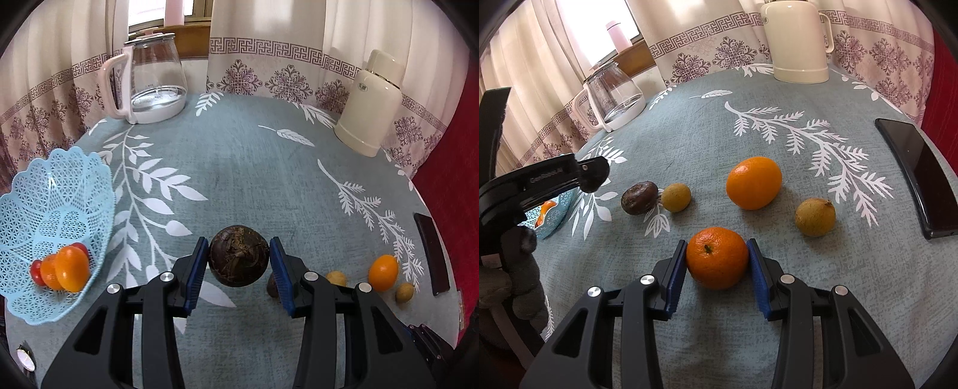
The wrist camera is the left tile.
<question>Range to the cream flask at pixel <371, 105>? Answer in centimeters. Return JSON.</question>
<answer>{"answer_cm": 26.7}</answer>
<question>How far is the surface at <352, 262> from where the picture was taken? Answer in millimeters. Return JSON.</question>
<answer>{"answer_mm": 172}</answer>
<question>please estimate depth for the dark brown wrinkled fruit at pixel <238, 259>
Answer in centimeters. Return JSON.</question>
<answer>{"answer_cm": 10.4}</answer>
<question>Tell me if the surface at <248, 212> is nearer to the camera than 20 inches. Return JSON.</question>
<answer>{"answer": true}</answer>
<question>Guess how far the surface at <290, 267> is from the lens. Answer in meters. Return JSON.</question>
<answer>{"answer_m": 0.084}</answer>
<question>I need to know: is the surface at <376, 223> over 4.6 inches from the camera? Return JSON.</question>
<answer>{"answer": true}</answer>
